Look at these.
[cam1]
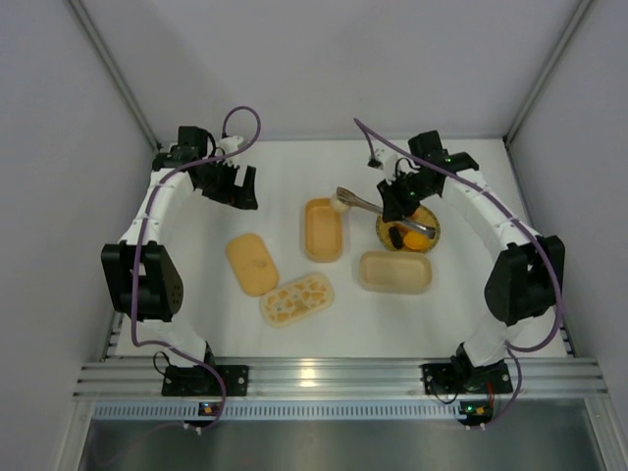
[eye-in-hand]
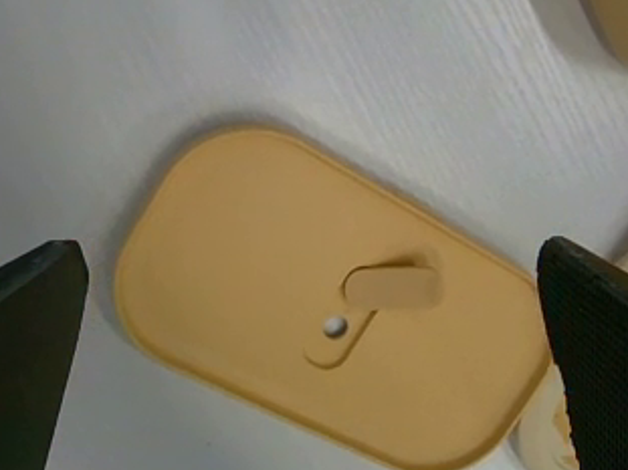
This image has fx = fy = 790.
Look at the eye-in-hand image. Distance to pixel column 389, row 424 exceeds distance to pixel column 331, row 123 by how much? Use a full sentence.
Relative to pixel column 331, row 123, pixel column 389, row 424 is further back by 4.6 centimeters.

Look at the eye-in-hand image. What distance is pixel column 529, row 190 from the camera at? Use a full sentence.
The depth of pixel column 529, row 190 is 32.9 centimeters.

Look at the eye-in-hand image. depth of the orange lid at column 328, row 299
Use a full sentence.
The orange lid at column 328, row 299 lies at roughly 31.8 centimeters from the camera.

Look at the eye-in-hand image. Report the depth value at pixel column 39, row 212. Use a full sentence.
The distance from the camera to pixel column 39, row 212 is 28.4 centimeters.

